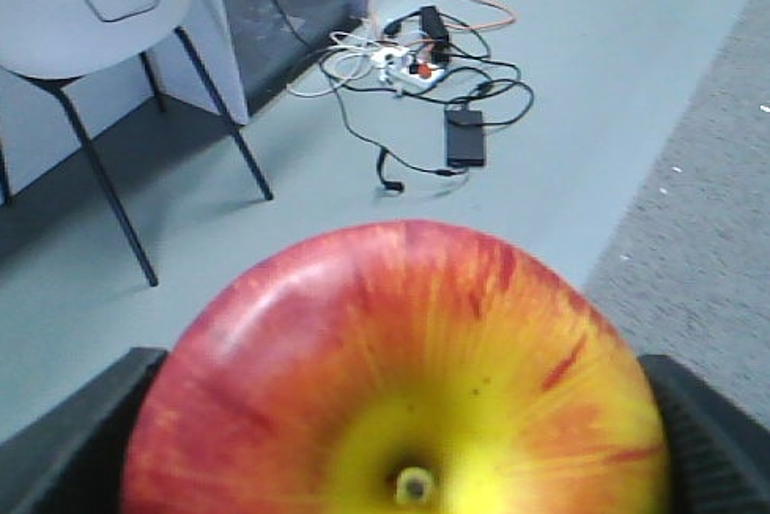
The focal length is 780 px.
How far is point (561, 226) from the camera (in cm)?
179.3
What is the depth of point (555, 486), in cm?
9.1
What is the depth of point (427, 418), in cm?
9.7
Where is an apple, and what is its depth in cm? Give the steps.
Pixel: (397, 426)
Edges: (139, 418), (658, 418)
Apparent size = 658 - 139 = 519 px
Real size: about 6.4 cm
Distance = focal length * real size / apparent size = 780 * 6.4 / 519 = 9.6 cm
